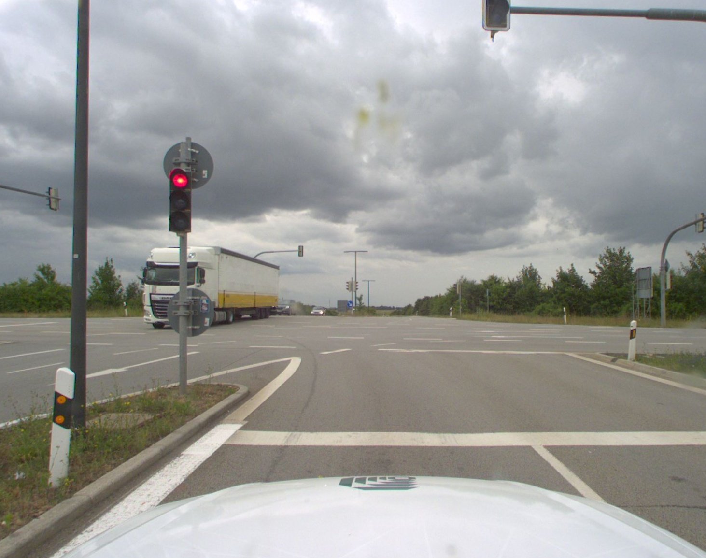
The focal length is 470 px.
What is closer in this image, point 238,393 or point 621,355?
point 238,393

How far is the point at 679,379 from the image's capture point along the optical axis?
858 centimetres

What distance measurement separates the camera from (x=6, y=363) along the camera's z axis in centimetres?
1151

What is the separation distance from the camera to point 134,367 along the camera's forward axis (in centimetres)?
1061

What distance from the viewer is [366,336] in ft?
61.2

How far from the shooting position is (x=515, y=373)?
9496mm

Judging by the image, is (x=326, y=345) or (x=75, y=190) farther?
(x=326, y=345)

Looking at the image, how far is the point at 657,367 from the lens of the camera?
9488mm

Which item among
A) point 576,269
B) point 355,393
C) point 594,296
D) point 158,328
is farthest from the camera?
point 576,269

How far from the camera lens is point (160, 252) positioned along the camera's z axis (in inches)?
881

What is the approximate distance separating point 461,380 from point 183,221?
5.65m

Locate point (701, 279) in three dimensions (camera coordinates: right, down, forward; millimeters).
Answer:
(25822, 52, 33599)

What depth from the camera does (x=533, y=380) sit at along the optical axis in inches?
346

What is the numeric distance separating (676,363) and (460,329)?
13.6 metres

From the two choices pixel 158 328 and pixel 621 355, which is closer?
pixel 621 355

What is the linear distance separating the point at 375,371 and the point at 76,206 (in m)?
6.45

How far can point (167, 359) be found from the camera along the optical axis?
1169cm

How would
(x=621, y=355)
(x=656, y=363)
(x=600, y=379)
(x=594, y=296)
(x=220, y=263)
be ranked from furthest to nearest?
(x=594, y=296), (x=220, y=263), (x=621, y=355), (x=656, y=363), (x=600, y=379)

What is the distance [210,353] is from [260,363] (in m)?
2.51

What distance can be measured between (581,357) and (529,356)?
4.32 ft

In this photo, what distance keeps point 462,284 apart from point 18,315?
41559mm

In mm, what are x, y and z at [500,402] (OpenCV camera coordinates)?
(2202, 1813, 6783)

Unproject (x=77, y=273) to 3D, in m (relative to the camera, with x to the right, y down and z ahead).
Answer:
(-2.87, -0.04, 5.02)
